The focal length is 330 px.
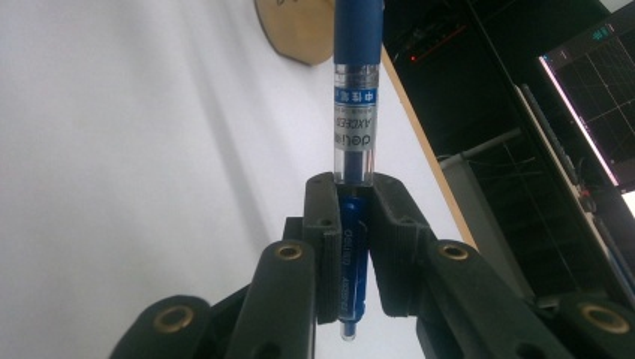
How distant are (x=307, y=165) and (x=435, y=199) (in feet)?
0.67

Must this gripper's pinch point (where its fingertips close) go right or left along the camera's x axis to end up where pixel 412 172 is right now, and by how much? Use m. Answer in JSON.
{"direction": "right", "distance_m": 0.096}

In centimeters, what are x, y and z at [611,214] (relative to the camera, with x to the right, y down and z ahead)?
(117.0, 13.5, 128.4)

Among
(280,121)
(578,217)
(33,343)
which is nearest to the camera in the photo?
(33,343)

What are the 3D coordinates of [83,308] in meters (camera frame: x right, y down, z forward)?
(-0.080, 0.044, 0.110)

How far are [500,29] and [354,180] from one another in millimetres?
2129

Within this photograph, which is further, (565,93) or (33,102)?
(565,93)

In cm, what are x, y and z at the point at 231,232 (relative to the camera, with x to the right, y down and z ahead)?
(-4.4, 2.6, 16.5)

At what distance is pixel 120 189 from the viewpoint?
0.441ft

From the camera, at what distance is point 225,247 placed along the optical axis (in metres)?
0.16

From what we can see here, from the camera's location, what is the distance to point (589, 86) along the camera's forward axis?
1295 millimetres

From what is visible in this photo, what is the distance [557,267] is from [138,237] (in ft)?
6.97

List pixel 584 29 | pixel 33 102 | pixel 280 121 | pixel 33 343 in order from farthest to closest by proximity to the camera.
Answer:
pixel 584 29
pixel 280 121
pixel 33 102
pixel 33 343

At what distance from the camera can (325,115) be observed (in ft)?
0.91

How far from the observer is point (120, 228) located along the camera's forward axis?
0.422ft

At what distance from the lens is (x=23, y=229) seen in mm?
107

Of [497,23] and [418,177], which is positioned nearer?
[418,177]

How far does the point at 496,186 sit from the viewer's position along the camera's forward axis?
6.062ft

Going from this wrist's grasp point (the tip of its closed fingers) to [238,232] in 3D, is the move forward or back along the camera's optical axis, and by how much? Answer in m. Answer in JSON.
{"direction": "forward", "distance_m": 0.056}

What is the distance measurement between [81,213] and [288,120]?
0.478 ft

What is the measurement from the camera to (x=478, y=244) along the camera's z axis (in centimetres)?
160.3

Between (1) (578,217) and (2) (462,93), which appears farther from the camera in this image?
(2) (462,93)

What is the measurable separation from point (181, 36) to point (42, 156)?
0.360ft

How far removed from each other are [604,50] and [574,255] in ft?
3.13

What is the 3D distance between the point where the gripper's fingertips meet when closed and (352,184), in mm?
27

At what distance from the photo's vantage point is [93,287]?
115mm

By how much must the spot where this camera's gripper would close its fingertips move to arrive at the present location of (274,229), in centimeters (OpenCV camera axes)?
(-3.4, 2.0, 7.4)
